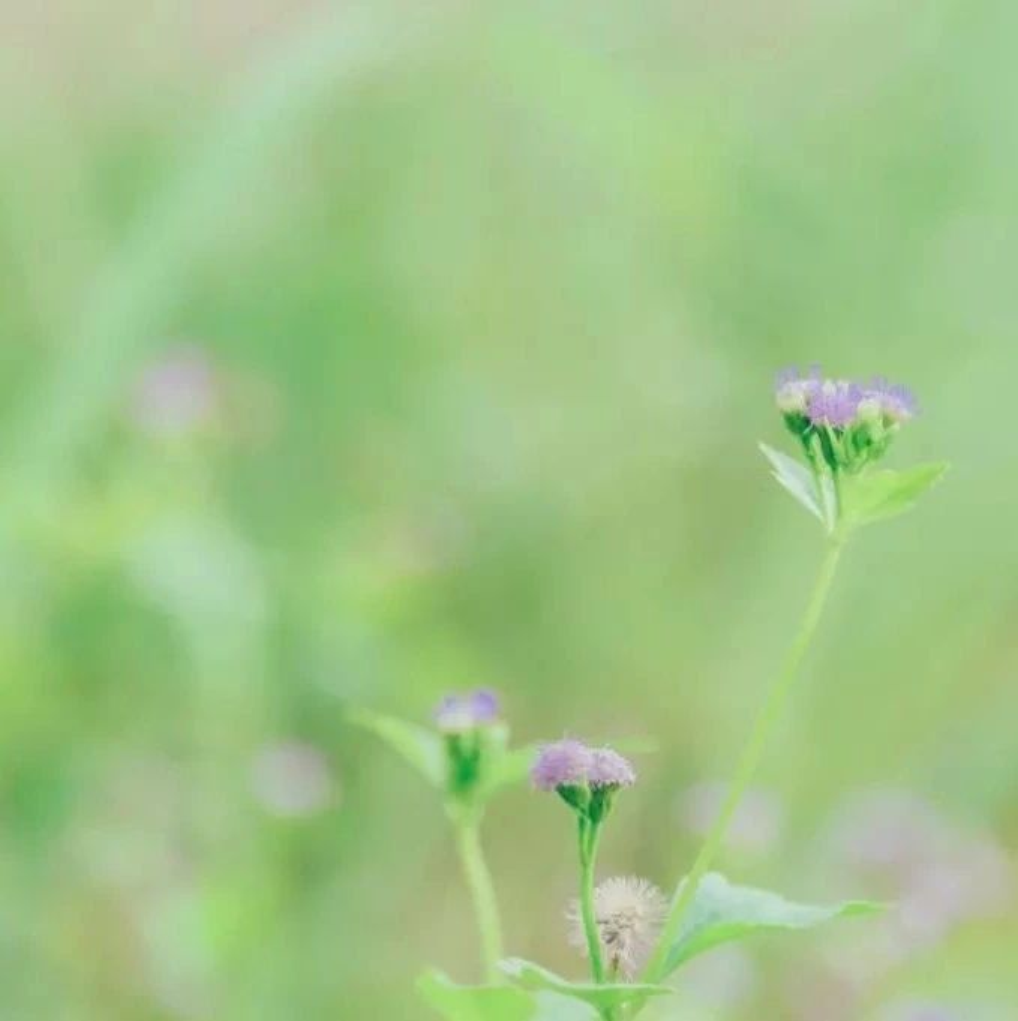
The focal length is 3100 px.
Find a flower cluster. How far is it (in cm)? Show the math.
Pixel: (841, 416)
Edge pixels: (775, 402), (900, 426)
Size in pixels = √((900 − 775)² + (426 − 402)²) = 127 px
Real size ≈ 1.8 cm
Depth = focal length × real size ÷ size in pixels = 3100 × 1.8 ÷ 127 = 43.9 cm
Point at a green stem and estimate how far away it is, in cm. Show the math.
Pixel: (745, 760)
Edge pixels: (649, 979), (841, 544)
Size in pixels = √((841 − 649)² + (979 − 544)²) = 475 px
Real size ≈ 6.3 cm
Depth = focal length × real size ÷ size in pixels = 3100 × 6.3 ÷ 475 = 41.1 cm
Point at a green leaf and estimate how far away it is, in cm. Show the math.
Pixel: (747, 916)
Edge pixels: (682, 925), (879, 904)
Size in pixels = √((879 − 682)² + (925 − 904)²) = 198 px
Real size ≈ 2.7 cm
Depth = focal length × real size ÷ size in pixels = 3100 × 2.7 ÷ 198 = 42.3 cm
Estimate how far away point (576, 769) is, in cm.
42.5
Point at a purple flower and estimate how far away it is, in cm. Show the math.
Pixel: (579, 766)
Edge pixels: (534, 763), (634, 772)
Size in pixels = √((634 − 534)² + (772 − 763)²) = 100 px
Real size ≈ 1.4 cm
Depth = focal length × real size ÷ size in pixels = 3100 × 1.4 ÷ 100 = 43.4 cm
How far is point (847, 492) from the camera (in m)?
0.430
